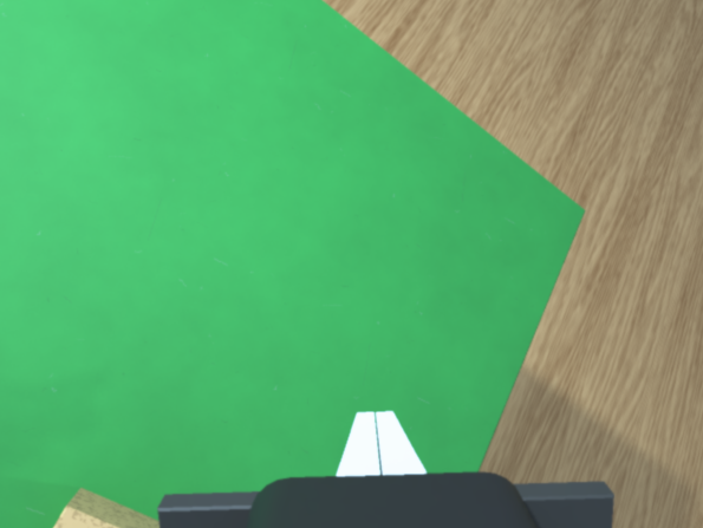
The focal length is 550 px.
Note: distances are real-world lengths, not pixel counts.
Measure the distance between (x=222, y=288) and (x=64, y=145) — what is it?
0.132 m

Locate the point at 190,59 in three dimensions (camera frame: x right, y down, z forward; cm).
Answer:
(-11.4, -14.5, 39.2)

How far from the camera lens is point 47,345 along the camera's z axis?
31.4cm

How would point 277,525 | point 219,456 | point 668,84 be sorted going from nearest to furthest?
point 277,525, point 219,456, point 668,84

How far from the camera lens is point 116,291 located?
0.334 m

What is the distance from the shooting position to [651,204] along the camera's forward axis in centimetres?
161.6

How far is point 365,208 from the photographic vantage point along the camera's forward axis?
0.411m

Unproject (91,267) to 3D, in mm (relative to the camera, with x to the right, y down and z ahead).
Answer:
(-157, 2, 333)

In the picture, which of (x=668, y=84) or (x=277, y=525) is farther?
(x=668, y=84)

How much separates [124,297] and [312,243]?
12.7 cm

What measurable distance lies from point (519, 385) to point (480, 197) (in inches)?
37.40

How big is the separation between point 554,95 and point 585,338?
0.705m

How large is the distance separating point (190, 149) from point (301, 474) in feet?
0.740

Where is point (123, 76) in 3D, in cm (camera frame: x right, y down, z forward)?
(-15.3, -12.6, 37.1)

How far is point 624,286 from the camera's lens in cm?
149.3

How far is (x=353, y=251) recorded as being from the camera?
39.9 cm

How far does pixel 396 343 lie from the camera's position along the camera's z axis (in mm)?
392

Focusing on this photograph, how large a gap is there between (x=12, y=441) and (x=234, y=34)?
304 millimetres

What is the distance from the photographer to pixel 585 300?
143.1 centimetres

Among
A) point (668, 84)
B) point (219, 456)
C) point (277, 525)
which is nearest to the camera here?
point (277, 525)

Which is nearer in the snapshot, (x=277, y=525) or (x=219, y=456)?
(x=277, y=525)

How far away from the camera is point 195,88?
1.271 feet
